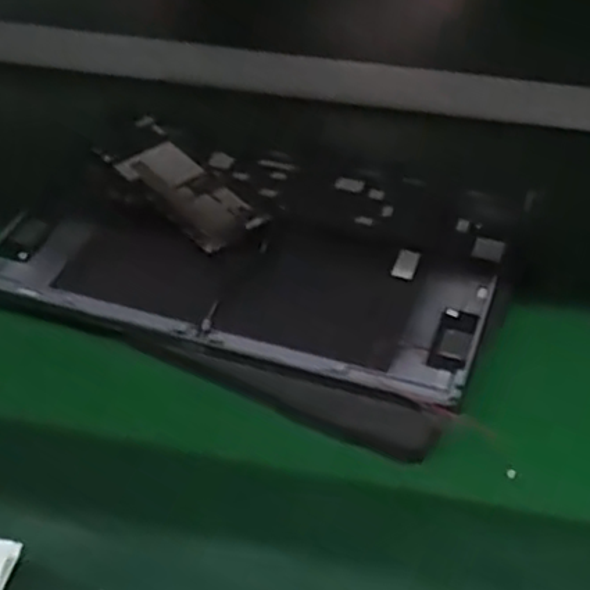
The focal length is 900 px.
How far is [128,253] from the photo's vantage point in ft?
1.553

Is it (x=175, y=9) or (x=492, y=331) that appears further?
(x=175, y=9)

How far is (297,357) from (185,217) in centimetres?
11.6

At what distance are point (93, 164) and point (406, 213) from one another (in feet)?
0.595

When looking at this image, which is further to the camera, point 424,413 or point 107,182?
point 107,182

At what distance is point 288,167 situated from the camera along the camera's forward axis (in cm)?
54.3

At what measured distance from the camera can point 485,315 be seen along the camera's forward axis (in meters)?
0.434

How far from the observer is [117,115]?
557mm

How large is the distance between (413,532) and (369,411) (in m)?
0.070

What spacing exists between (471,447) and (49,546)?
0.592ft

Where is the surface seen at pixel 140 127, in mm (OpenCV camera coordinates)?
(-92, -100, 550)

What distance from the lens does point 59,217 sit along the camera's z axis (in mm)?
499

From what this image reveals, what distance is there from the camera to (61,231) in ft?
1.611

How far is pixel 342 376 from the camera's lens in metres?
0.417

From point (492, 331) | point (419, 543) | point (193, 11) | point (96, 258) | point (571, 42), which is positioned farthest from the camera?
point (193, 11)

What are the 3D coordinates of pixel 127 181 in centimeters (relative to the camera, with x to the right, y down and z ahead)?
(-9.4, -6.4, 51.4)

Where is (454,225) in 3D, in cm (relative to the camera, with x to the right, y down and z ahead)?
(8.6, -3.7, 48.7)

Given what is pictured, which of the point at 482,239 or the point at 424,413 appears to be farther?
the point at 482,239

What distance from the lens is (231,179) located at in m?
0.519

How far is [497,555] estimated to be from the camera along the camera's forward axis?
335 millimetres

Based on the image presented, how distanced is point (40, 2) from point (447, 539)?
88.3cm

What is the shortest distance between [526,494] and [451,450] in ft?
0.122

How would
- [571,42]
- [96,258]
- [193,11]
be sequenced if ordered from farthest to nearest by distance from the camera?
[193,11], [571,42], [96,258]
